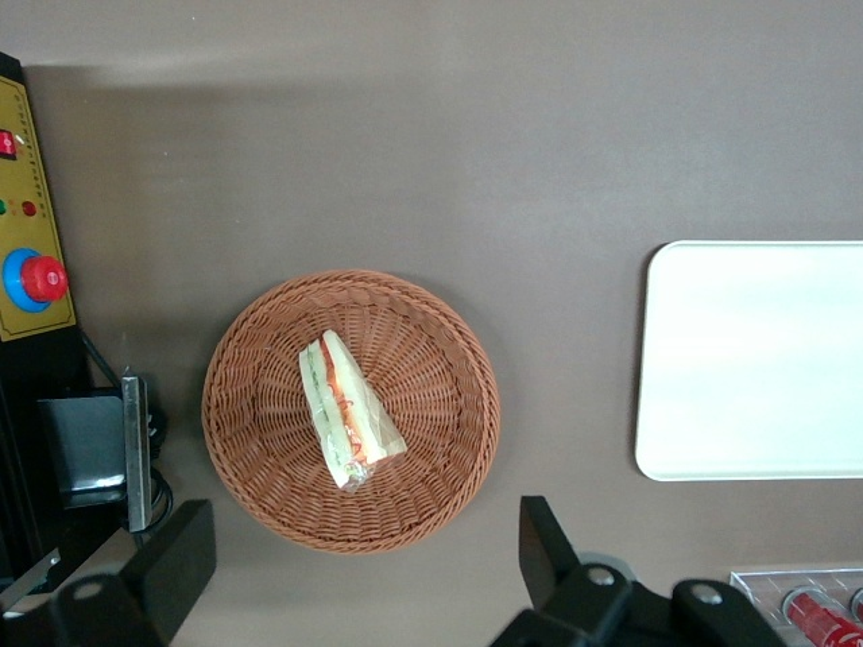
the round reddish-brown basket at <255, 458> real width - 0.291 m
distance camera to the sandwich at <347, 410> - 0.470 m
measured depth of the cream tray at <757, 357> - 0.567 m
